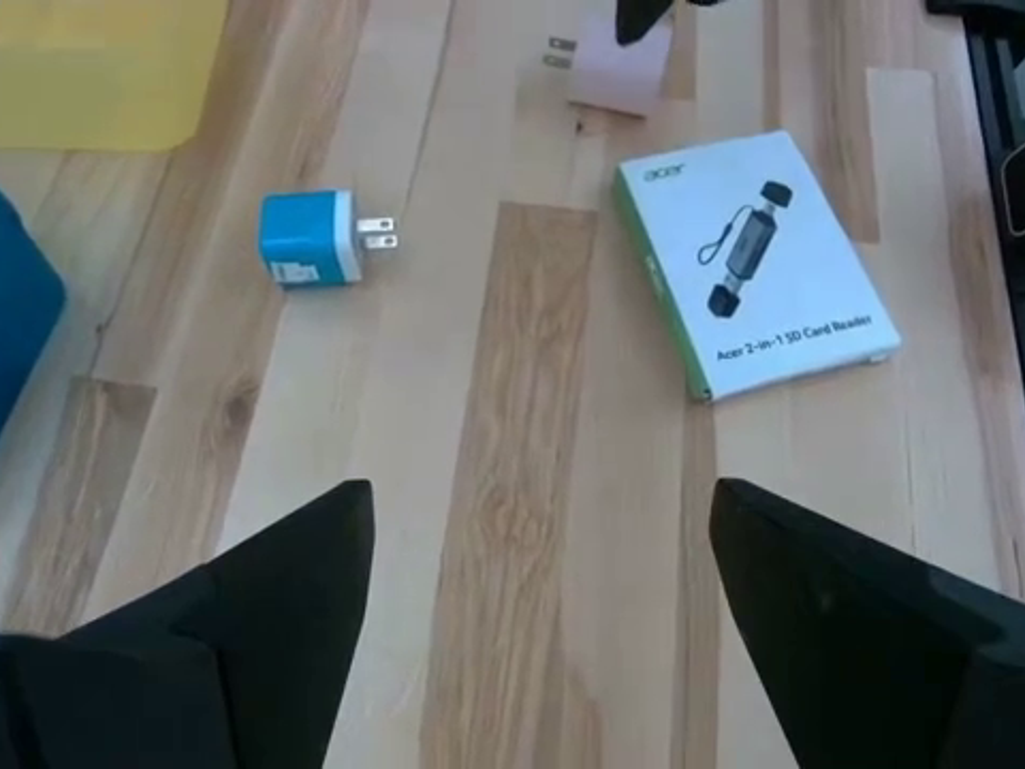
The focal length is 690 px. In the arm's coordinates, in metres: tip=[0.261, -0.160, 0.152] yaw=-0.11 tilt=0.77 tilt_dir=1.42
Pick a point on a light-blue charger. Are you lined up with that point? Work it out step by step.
Light-blue charger: at (317, 242)
Where the gripper would land if lowered vertically: (497, 621)
Offset right in the image ≈ -0.075 m
Offset up in the image ≈ 0.145 m
Image right, in the arm's axes = (cos(yaw), sin(yaw)) = (cos(-0.11), sin(-0.11)) = (0.994, -0.110)
Image up, in the arm's axes = (-sin(yaw), cos(yaw)) = (0.110, 0.994)
Move = offset right * image right + offset up * image up = -0.075 * (0.994, -0.110) + 0.145 * (0.110, 0.994) = (-0.059, 0.152) m
New position = tip + move = (0.261, -0.160) + (-0.059, 0.152) = (0.202, -0.008) m
Length of the move = sqrt((-0.059)^2 + 0.152^2) = 0.163 m
Lined up (within 0.02 m)? 0.163 >= 0.02, so no
